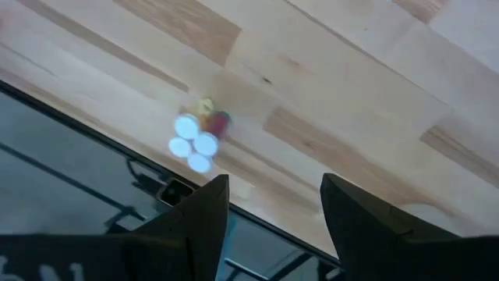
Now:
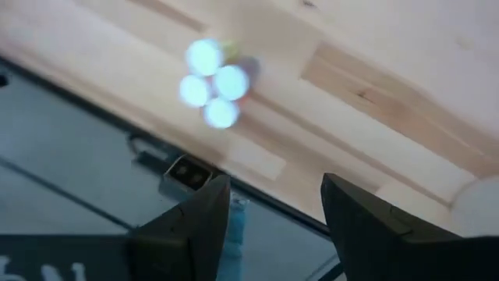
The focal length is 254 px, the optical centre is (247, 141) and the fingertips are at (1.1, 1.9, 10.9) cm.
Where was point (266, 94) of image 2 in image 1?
[237, 139]
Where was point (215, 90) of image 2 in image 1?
[195, 148]
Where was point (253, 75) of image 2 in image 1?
[227, 125]
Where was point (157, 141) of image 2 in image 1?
[150, 163]
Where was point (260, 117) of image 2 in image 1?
[233, 154]
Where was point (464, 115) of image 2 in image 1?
[382, 165]
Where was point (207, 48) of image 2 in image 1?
[188, 120]
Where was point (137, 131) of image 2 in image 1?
[134, 155]
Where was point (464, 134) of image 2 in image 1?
[383, 177]
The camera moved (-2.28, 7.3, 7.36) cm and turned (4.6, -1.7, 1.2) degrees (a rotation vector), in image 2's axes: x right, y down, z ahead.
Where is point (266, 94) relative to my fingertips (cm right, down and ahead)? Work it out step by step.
Same point in image 1: (237, 139)
Lens distortion: small
Corrected for the turn = (237, 139) rotated by (-4.6, 1.7, -1.2) degrees = (245, 160)
Shift in y = 160 − 94 = 66 px
Pixels from centre = 160 − 141 = 19 px
Depth = (focal length × move down − pixels from centre × move ahead) / shift = (254 × 7.3 − 19 × 7.36) / 66 = (1854.2 − 139.84) / 66 = 1714.36 / 66 = 26.0 cm
Right of the camera = (x − centre x) × depth / focal length = (266 − 247) × 26.0 / 254 = 1.9 cm
Down from the camera = (y − centre y) × depth / focal length = (94 − 141) × 26.0 / 254 = -4.8 cm
Offset = (right, down, depth) − fingertips = (1.9, -4.8, 26.0) − (1.1, 1.9, 10.9) = (0.8, -6.7, 15.1) cm
Is that point where the fingertips would close? no
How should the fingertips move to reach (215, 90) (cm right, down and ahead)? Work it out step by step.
Same point in image 1: (195, 148)
Lens distortion: small
Corrected for the turn = (195, 148) rotated by (-4.6, 1.7, -1.2) degrees = (203, 169)
Shift in y = 169 − 90 = 79 px
Pixels from centre = 169 − 141 = 28 px
Depth = (focal length × move down − pixels from centre × move ahead) / shift = (254 × 7.3 − 28 × 7.36) / 79 = (1854.2 − 206.08) / 79 = 1648.12 / 79 = 20.9 cm
Right of the camera = (x − centre x) × depth / focal length = (215 − 247) × 20.9 / 254 = -2.6 cm
Down from the camera = (y − centre y) × depth / focal length = (90 − 141) × 20.9 / 254 = -4.2 cm
Offset = (right, down, depth) − fingertips = (-2.6, -4.2, 20.9) − (1.1, 1.9, 10.9) = (-3.7, -6.1, 10.0) cm
Is that point where the fingertips would close? no
